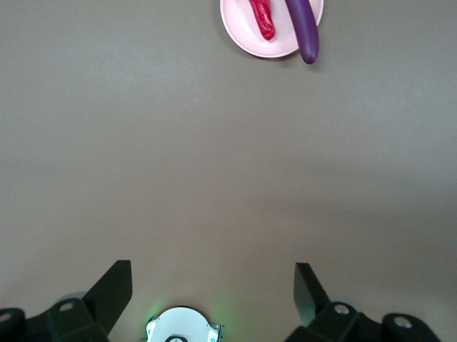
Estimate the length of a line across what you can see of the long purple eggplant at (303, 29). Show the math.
Actual size ≈ 3.9 cm
Opposite edges: (296, 32), (316, 26)
Size in pixels = √((316 − 296)² + (32 − 26)²) = 21 px
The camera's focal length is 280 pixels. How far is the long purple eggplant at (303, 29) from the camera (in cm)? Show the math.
Depth = focal length × actual size ÷ size in pixels = 280 × 3.9 ÷ 21 = 52.0 cm
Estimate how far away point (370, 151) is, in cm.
61.5
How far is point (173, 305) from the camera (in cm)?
71.4
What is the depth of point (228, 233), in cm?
66.6
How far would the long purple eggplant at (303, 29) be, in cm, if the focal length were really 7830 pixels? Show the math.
Depth = focal length × actual size ÷ size in pixels = 7830 × 3.9 ÷ 21 = 1454.1 cm
